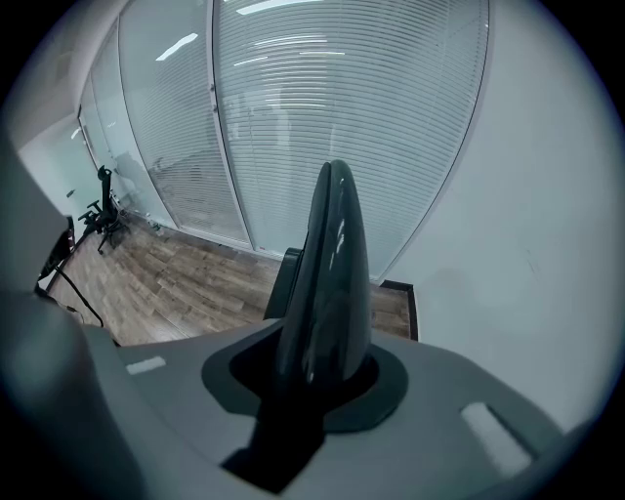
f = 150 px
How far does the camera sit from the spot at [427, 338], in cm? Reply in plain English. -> The range from the camera to the spot at [427, 338] is 78.2 centimetres.
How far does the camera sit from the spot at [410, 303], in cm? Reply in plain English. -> The range from the camera to the spot at [410, 303] is 111.7 centimetres.
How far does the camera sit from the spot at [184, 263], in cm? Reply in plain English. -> The range from the camera to the spot at [184, 263] is 125.0 centimetres.
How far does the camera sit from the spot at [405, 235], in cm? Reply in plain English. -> The range from the camera to the spot at [405, 235] is 84.7 centimetres.
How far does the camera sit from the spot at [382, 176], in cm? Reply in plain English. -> The range from the camera to the spot at [382, 176] is 64.0 centimetres.
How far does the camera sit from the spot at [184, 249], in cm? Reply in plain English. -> The range from the camera to the spot at [184, 249] is 136.6 centimetres.
